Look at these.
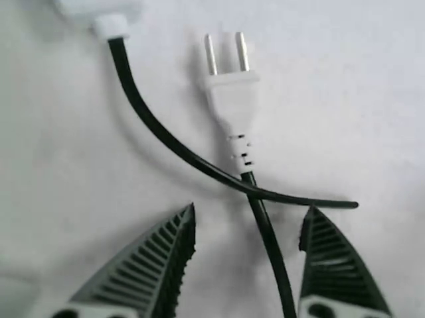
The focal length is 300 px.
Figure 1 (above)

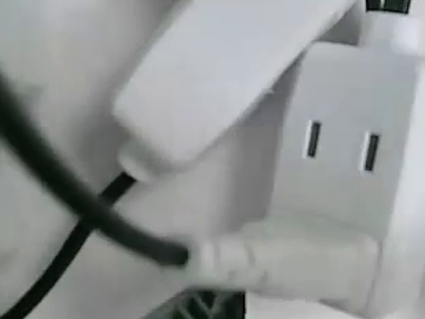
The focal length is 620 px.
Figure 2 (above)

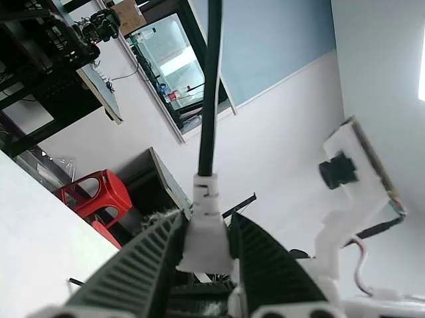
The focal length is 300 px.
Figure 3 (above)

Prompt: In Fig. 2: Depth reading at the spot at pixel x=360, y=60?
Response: about 115mm

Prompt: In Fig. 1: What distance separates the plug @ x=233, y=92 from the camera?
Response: about 122mm

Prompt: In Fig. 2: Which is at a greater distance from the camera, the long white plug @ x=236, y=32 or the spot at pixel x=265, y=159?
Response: the spot at pixel x=265, y=159

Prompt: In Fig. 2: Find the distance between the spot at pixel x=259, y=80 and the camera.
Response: about 116mm

